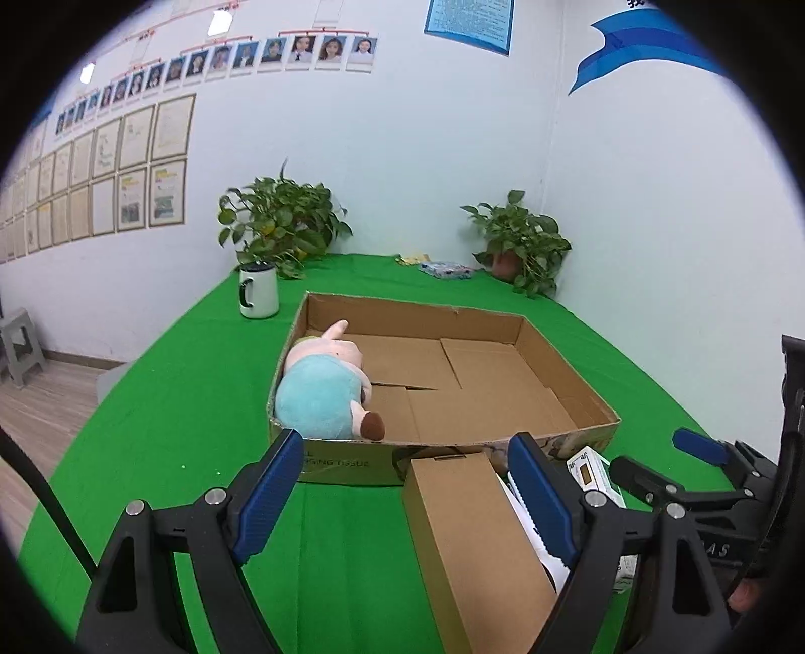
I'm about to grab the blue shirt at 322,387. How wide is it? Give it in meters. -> Approx. 0.096 metres.
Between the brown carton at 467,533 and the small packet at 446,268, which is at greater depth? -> The small packet.
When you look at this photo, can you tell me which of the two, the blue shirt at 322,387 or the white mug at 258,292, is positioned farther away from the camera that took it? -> The white mug.
